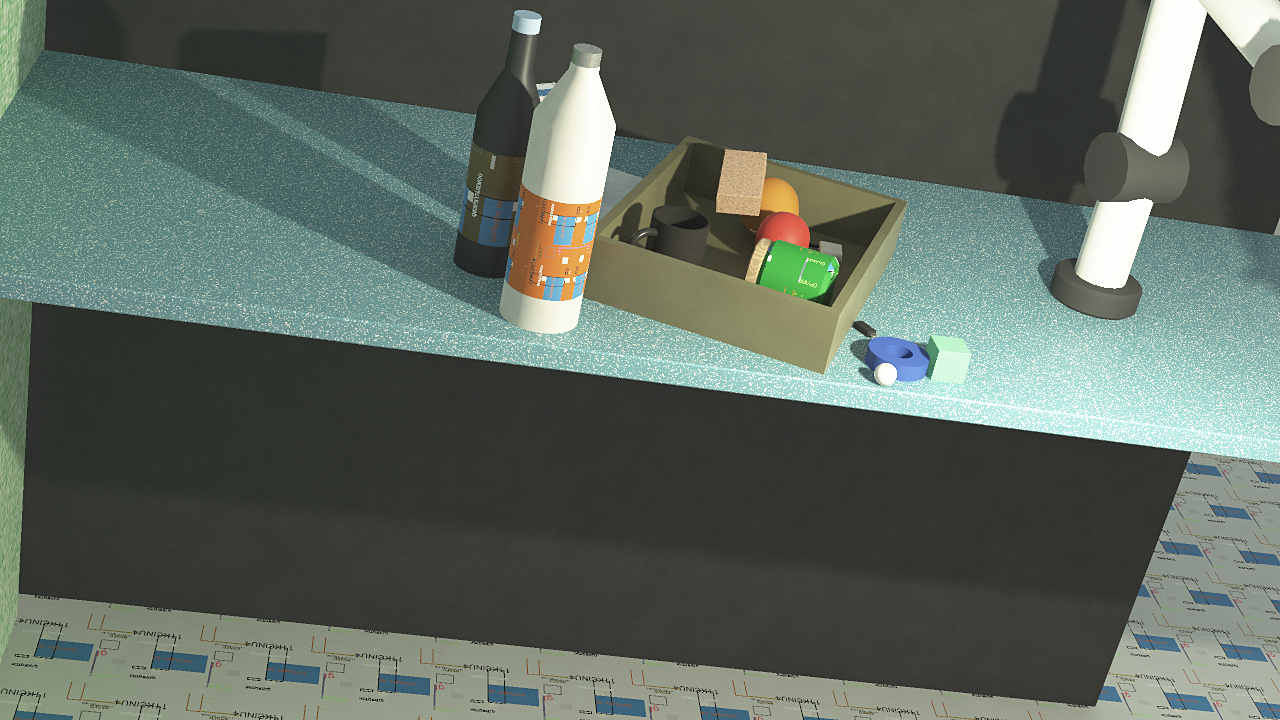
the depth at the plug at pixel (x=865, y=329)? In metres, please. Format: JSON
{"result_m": 2.19}
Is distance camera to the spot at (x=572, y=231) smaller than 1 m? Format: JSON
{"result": false}
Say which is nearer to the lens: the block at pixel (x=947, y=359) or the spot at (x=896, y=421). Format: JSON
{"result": "block at pixel (x=947, y=359)"}
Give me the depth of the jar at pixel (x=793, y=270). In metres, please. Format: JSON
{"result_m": 2.13}
